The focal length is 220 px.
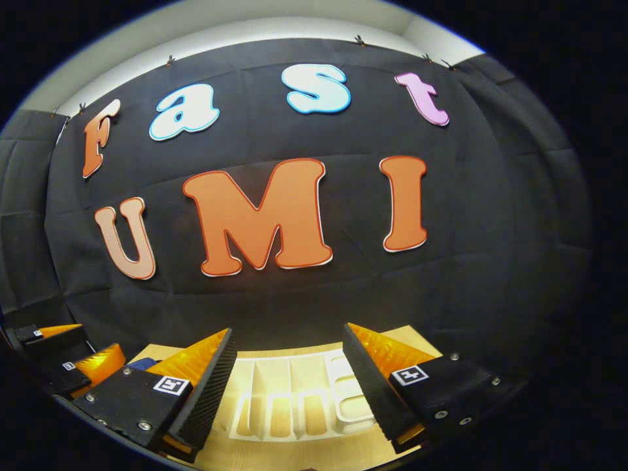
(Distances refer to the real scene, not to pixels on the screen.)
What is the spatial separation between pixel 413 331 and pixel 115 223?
1.081 metres

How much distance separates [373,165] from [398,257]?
27.8 centimetres

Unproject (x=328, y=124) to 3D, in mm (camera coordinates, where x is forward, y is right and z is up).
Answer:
(442, 46, 305)

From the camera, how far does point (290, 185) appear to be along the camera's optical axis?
45.9 cm

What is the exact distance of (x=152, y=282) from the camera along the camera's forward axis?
0.479 metres

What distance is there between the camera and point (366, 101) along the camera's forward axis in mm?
438

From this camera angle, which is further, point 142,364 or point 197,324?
point 197,324

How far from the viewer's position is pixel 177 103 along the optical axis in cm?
37.9

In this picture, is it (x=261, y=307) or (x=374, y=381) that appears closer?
(x=374, y=381)

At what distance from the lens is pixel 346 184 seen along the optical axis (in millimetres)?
476

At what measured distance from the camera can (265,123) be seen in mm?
425

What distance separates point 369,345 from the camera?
0.111 m

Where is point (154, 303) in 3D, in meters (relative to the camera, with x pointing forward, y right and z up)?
(0.496, -0.513, -0.257)

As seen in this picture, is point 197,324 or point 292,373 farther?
point 197,324

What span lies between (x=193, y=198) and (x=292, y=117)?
334 mm

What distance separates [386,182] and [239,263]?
435 mm

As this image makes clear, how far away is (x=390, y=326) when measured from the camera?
603 mm
